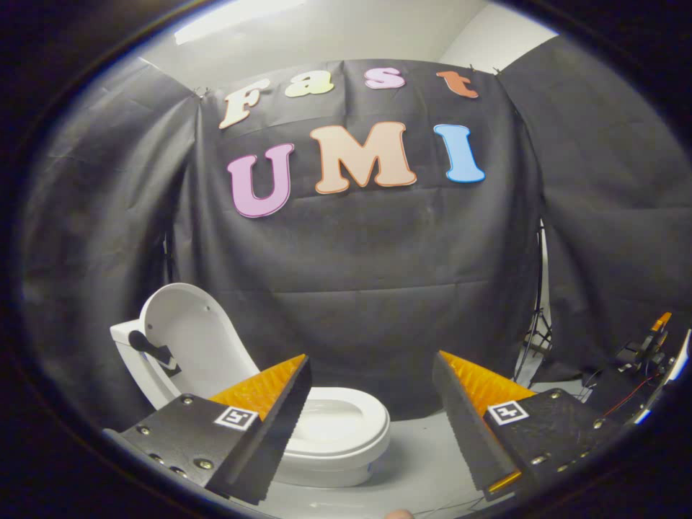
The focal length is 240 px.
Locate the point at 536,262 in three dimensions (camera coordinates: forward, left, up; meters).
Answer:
(0.741, -0.778, -0.002)

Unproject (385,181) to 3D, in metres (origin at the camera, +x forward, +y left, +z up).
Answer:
(0.775, -0.131, 0.315)

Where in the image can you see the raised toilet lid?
[193, 345]

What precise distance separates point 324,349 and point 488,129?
123.2cm

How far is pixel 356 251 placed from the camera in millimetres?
803

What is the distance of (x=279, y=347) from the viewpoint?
0.852 metres

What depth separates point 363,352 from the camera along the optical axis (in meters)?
0.797

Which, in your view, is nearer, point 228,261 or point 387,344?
point 387,344

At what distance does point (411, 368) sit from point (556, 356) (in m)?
0.756

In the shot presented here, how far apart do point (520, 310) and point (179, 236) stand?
146.0 cm

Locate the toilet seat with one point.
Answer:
(344, 426)

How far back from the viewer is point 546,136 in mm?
606

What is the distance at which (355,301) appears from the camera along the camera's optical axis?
2.618ft

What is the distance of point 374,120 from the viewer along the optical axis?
77.4 cm

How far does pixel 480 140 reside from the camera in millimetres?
723

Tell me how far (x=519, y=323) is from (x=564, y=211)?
22.90 inches

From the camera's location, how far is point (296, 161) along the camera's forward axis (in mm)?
815
